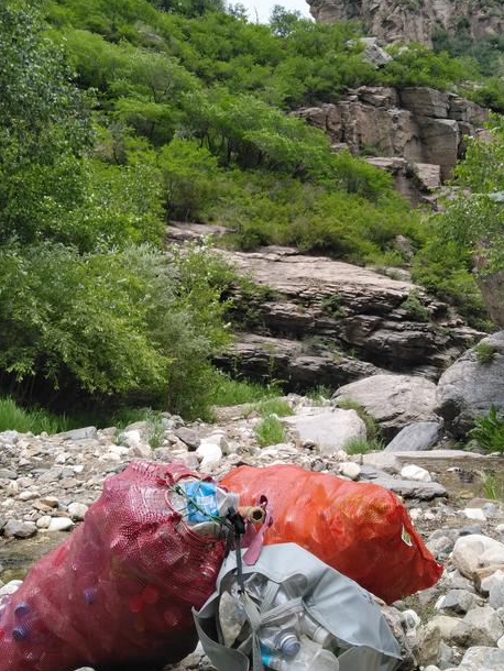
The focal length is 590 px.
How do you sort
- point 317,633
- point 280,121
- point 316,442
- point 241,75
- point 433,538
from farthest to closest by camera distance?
1. point 241,75
2. point 280,121
3. point 316,442
4. point 433,538
5. point 317,633

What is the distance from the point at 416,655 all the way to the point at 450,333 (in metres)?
15.9

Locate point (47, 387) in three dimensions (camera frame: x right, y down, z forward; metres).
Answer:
(-2.94, 0.75, 8.46)

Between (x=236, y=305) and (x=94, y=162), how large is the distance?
5949 mm

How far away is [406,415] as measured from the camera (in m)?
11.1

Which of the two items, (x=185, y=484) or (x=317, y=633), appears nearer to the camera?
(x=317, y=633)

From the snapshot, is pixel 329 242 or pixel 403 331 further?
pixel 329 242

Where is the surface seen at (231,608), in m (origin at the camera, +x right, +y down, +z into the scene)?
(-0.05, 0.71, 1.56)

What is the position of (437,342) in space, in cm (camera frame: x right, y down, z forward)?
(531, 19, 1680)

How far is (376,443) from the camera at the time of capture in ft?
28.9

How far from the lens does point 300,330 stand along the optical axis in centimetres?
1668

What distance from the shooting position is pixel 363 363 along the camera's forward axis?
1635 cm

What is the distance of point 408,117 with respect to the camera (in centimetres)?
3752

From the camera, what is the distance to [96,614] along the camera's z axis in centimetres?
175

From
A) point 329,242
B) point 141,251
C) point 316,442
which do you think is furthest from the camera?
point 329,242

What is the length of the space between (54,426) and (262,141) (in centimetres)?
2052

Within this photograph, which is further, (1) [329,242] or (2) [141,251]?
(1) [329,242]

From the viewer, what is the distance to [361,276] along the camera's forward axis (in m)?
18.2

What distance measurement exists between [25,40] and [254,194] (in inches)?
612

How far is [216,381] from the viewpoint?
10.9m

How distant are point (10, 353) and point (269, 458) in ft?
11.1

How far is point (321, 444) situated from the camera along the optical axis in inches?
295

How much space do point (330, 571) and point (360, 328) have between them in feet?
50.5
